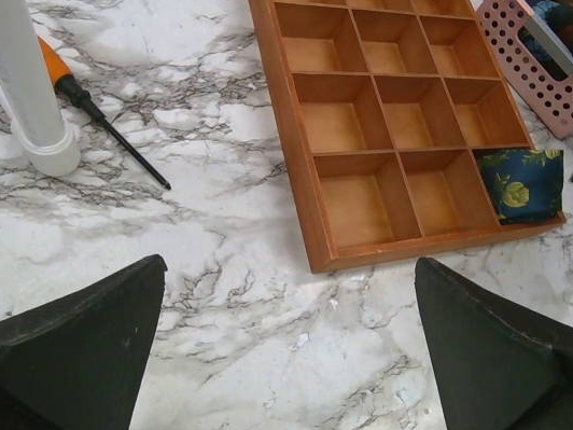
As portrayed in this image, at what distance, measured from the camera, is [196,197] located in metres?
0.362

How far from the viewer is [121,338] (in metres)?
0.117

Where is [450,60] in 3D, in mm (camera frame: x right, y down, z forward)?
(203, -190, 507)

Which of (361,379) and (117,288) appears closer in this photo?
(117,288)

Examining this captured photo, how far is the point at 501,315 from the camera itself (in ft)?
0.294

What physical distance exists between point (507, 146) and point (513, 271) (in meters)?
0.129

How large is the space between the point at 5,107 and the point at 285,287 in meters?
0.252

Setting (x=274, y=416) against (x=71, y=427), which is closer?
(x=71, y=427)

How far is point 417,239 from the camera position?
349 millimetres

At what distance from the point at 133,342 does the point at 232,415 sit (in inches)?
8.42

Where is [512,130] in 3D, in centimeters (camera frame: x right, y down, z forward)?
(24.7, -9.2, 44.6)

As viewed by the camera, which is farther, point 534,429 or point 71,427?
point 71,427

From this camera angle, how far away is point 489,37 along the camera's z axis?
1.698ft

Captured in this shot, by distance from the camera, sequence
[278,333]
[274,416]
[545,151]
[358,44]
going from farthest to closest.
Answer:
[358,44], [545,151], [278,333], [274,416]

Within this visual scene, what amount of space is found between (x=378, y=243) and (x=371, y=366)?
11.0cm

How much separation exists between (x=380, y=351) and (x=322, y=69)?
28.8 cm

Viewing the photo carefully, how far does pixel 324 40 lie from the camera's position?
0.461m

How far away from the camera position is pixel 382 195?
1.325 ft

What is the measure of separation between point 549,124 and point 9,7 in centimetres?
55.8

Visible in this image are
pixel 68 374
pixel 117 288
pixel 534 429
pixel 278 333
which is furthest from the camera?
pixel 278 333

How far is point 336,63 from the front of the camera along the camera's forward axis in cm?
45.4

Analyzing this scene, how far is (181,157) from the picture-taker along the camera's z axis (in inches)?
14.63

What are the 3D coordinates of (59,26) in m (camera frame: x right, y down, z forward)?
(-0.204, -0.170, 0.387)
